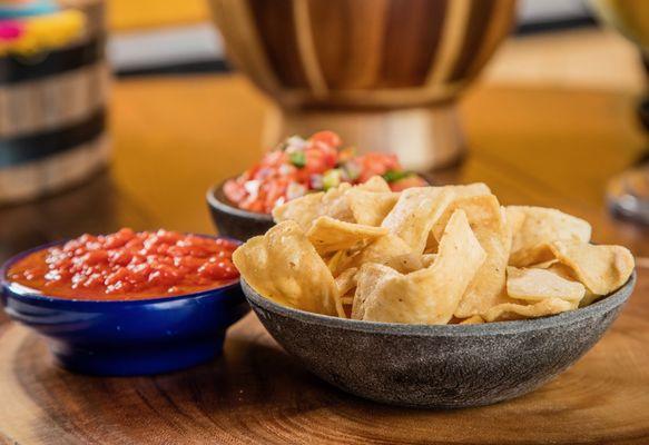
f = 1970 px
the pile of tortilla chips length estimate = 18 centimetres
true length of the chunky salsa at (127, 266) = 11 centimetres
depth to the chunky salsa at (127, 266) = 97 centimetres
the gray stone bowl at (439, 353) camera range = 87 centimetres
